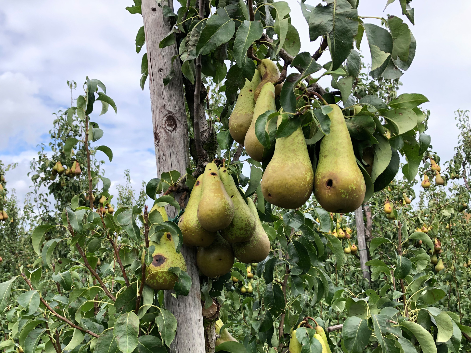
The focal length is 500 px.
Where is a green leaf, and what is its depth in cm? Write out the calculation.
Position in the image: (380, 157)
Edge pixels: (373, 182), (384, 137)
Apparent span = √((384 − 373)² + (182 − 137)²) = 46 px
Physical span ≈ 5.5 cm
Distance = focal length × physical span ÷ apparent span = 500 × 5.5 ÷ 46 = 59.8 cm
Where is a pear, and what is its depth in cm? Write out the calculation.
Position in the image: (338, 169)
Edge pixels: (335, 104), (340, 212)
Apparent span = √((340 − 335)² + (212 − 104)²) = 108 px
Physical span ≈ 12.2 cm
Distance = focal length × physical span ÷ apparent span = 500 × 12.2 ÷ 108 = 56.5 cm
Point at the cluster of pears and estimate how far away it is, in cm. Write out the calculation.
Position in the image: (295, 155)
Edge pixels: (240, 91), (353, 210)
Apparent span = √((353 − 240)² + (210 − 91)²) = 164 px
Physical span ≈ 18.9 cm
Distance = focal length × physical span ÷ apparent span = 500 × 18.9 ÷ 164 = 57.6 cm
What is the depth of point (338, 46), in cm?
52.3
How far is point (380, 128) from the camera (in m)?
0.584
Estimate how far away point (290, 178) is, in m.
0.562
